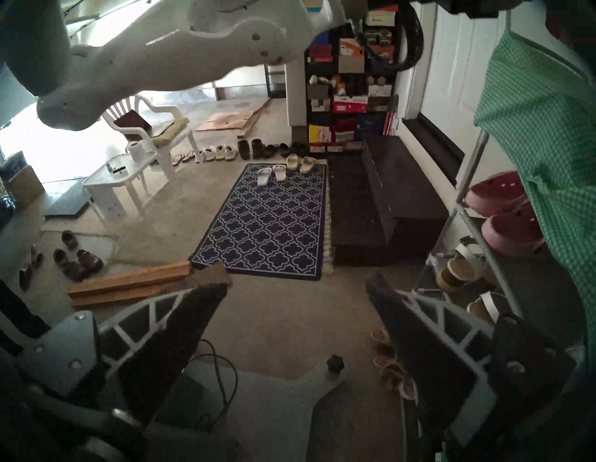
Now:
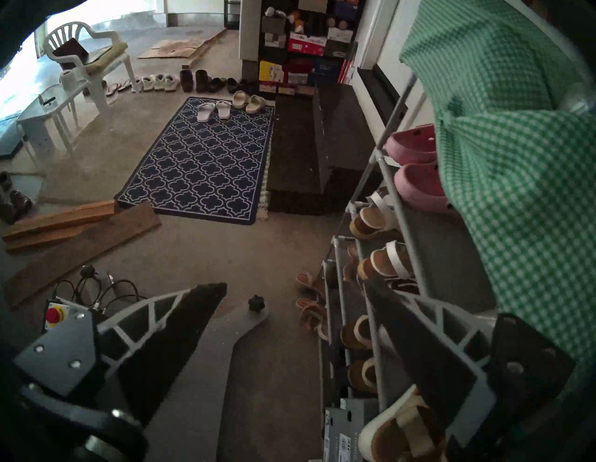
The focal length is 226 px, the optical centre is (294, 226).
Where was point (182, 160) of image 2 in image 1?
[248, 221]
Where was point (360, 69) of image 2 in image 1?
[404, 120]
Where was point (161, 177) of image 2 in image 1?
[230, 239]
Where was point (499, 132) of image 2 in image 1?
[587, 204]
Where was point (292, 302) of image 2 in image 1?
[370, 361]
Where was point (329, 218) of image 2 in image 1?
[396, 269]
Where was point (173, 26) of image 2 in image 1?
[222, 99]
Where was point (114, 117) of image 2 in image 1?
[182, 184]
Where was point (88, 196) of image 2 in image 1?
[162, 257]
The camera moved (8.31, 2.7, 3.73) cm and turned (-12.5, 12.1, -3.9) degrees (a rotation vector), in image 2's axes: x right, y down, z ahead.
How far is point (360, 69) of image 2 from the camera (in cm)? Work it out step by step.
Same point in image 1: (404, 120)
Lens distortion: too large to triangulate
Estimated depth ≈ 141.3 cm
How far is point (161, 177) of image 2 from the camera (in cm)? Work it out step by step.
Same point in image 1: (230, 239)
Lens distortion: too large to triangulate
Estimated depth ≈ 123.0 cm
